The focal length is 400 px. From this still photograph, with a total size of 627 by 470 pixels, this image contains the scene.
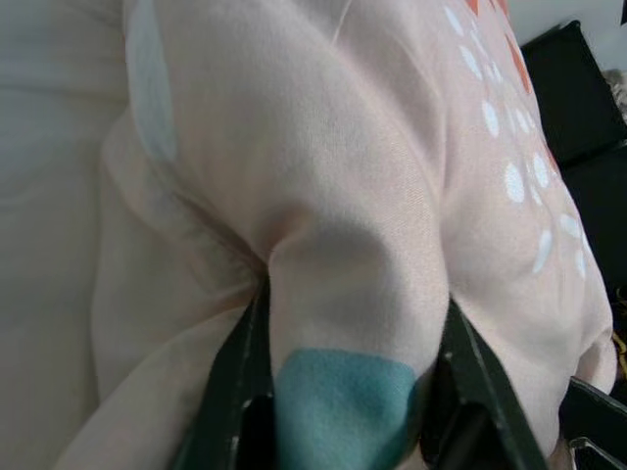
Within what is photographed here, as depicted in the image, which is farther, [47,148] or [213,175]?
[47,148]

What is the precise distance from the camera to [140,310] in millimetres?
104

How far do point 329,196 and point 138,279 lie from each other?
68 millimetres

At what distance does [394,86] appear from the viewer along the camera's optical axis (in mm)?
88

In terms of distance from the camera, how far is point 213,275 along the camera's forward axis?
95mm

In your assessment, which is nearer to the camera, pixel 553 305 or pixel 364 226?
pixel 364 226

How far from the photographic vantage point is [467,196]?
9.9cm

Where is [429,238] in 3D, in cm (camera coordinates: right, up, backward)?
(1.9, -0.1, -6.9)

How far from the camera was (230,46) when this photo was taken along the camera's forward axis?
7.4 cm

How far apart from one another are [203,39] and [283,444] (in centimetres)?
7.4

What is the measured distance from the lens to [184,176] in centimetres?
9.3

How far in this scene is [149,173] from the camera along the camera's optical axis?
10.5 centimetres

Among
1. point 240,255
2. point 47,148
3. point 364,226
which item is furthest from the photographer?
point 47,148

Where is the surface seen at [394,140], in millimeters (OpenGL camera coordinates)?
(14, 16, -71)

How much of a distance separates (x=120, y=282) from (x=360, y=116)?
8.2 cm

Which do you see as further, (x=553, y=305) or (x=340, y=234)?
(x=553, y=305)

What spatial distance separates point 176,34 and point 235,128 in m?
0.03

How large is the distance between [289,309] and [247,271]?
0.091 feet

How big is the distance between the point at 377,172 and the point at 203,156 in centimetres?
3.8

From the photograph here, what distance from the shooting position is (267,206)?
0.07 m

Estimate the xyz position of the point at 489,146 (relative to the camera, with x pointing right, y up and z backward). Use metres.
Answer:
(0.047, 0.024, -0.109)

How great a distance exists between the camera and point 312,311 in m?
0.07

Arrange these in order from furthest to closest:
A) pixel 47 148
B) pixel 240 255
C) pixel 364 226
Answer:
pixel 47 148
pixel 240 255
pixel 364 226
